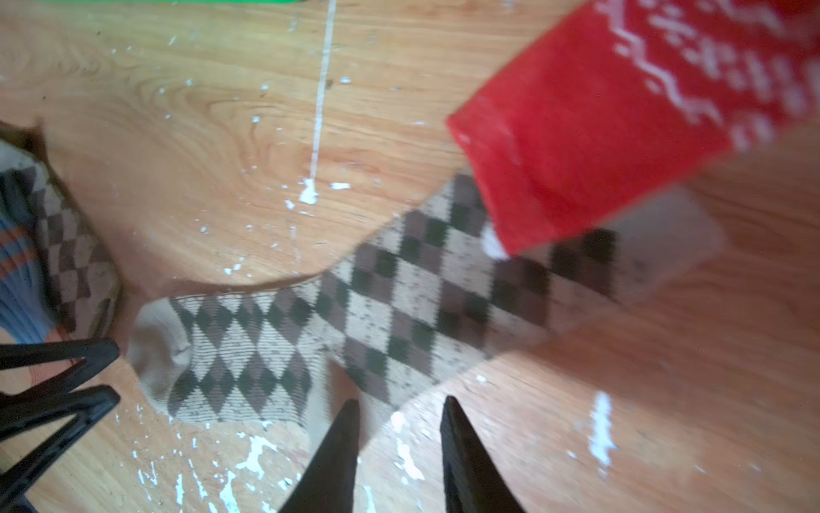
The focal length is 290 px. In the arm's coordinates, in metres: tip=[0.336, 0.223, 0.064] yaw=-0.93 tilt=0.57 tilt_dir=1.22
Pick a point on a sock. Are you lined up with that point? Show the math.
Sock: at (417, 308)
Where the gripper would land: (436, 361)
Gap right in the image ≈ -0.010 m
Gap up in the image ≈ 0.024 m
Image right, in the arm's axes = (cos(yaw), sin(yaw)) = (cos(-0.93), sin(-0.93)) = (0.598, -0.802)
Image up, in the arm's axes = (-sin(yaw), cos(yaw)) = (0.802, 0.598)
Move = gap right × image right + gap up × image up = -0.010 × (0.598, -0.802) + 0.024 × (0.802, 0.598) = (0.013, 0.022) m
New position = tip + move = (0.336, 0.223) + (0.013, 0.022) = (0.349, 0.245) m
Distance to move = √(0.013² + 0.022²) = 0.026 m
Lined up (within 0.02 m)? 0.026 ≥ 0.02, so no
